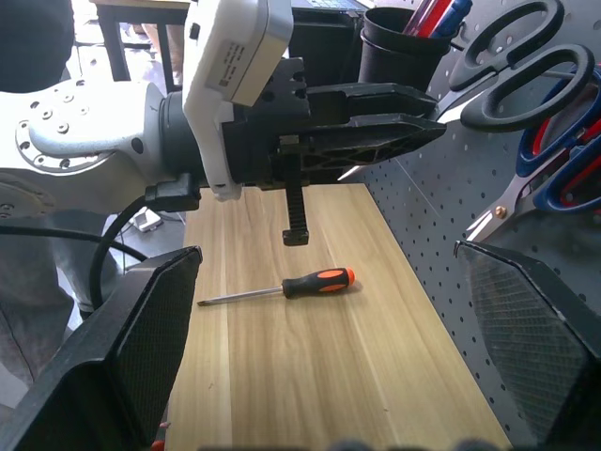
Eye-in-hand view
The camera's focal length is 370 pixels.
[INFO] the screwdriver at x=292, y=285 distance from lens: 16.2 in.
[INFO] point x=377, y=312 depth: 16.1 in.
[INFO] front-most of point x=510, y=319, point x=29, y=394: Point x=29, y=394.
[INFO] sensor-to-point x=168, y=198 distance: 7.0 in.
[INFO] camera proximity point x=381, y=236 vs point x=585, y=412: Point x=585, y=412.
